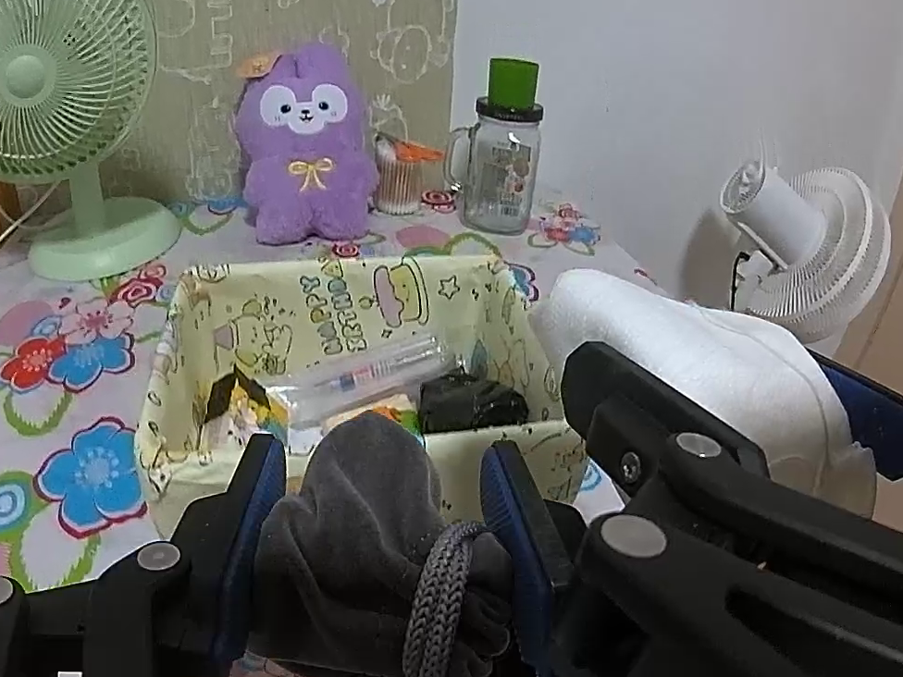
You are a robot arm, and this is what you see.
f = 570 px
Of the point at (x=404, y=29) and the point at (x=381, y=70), the point at (x=381, y=70) is lower.
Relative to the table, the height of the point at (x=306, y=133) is 0.105 m.
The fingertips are 0.159 m off the table.
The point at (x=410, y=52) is 0.173 m above the table.
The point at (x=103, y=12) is 0.247 m above the table.
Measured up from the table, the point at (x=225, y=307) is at 0.074 m.
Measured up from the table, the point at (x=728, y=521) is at 0.206 m.
